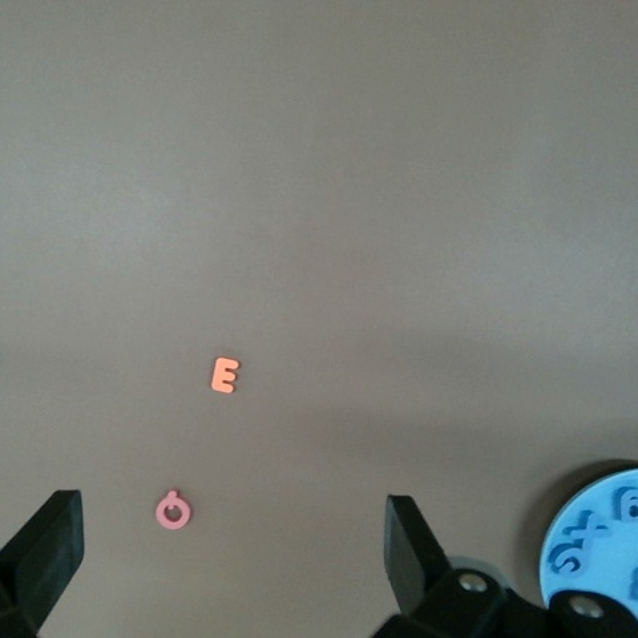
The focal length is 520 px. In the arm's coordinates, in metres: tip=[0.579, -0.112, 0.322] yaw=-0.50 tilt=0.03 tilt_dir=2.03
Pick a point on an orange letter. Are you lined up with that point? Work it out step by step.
Orange letter: pixel (223, 372)
Going straight down, the gripper lands at: (266, 365)
Offset right in the image ≈ -0.040 m
Offset up in the image ≈ -0.006 m
Image right, in the arm's axes = (cos(yaw), sin(yaw)) = (cos(-0.50), sin(-0.50)) = (0.878, -0.479)
Image up, in the arm's axes = (-sin(yaw), cos(yaw)) = (0.479, 0.878)
Move = offset right × image right + offset up × image up = -0.040 × (0.878, -0.479) + (-0.006) × (0.479, 0.878) = (-0.038, 0.014) m
New position = tip + move = (0.579, -0.112) + (-0.038, 0.014) = (0.541, -0.098) m
Length of the move = √((-0.038)² + 0.014²) = 0.040 m
Lined up (within 0.02 m)? 0.040 ≥ 0.02, so no
